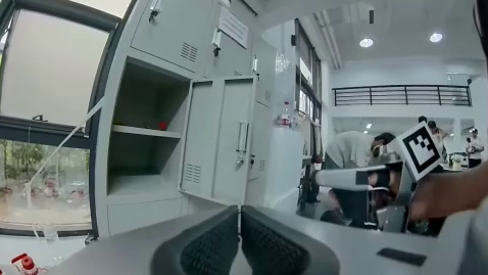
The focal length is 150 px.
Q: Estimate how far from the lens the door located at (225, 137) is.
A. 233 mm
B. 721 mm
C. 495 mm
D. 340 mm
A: C
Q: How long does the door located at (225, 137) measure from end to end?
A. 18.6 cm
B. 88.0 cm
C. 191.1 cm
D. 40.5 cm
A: D
